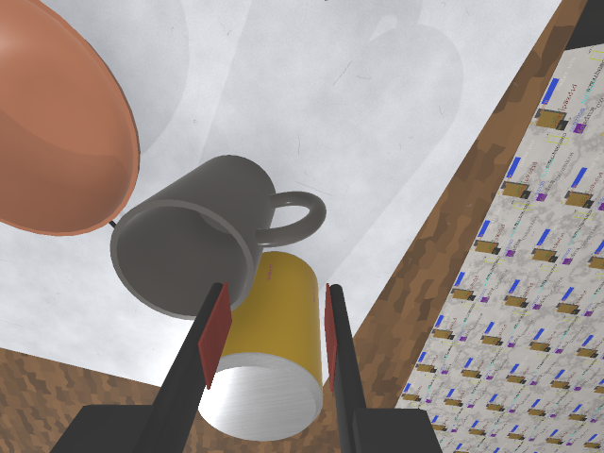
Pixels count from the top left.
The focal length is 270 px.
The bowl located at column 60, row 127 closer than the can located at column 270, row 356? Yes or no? No.
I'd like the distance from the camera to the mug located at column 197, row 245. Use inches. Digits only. 7.6
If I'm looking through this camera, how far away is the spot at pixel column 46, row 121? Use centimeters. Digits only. 19.0
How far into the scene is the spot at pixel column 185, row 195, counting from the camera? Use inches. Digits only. 4.7
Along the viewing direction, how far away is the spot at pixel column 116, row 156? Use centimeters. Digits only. 19.8
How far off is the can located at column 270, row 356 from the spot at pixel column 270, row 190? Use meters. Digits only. 0.108
